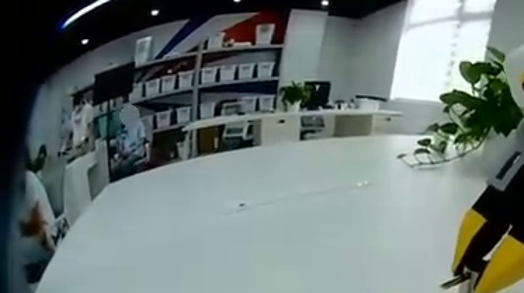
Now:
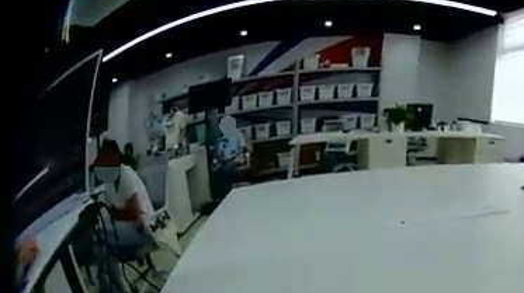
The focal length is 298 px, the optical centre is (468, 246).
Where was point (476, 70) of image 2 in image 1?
[381, 47]
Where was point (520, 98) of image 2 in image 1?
[422, 74]
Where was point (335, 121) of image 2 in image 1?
[234, 104]
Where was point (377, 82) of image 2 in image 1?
[278, 60]
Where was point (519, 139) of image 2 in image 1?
[418, 116]
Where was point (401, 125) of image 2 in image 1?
[296, 104]
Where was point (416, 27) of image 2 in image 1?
[324, 2]
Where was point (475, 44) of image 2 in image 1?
[382, 19]
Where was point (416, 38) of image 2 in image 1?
[323, 14]
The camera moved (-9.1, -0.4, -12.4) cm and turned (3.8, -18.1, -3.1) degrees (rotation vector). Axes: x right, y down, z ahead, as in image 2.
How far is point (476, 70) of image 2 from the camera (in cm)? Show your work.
In image 1: (381, 47)
Lens distortion: too large to triangulate
Depth by eye ≈ 428.3 cm
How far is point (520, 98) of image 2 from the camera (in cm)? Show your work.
In image 1: (422, 74)
Lens distortion: too large to triangulate
Depth by eye ≈ 361.1 cm
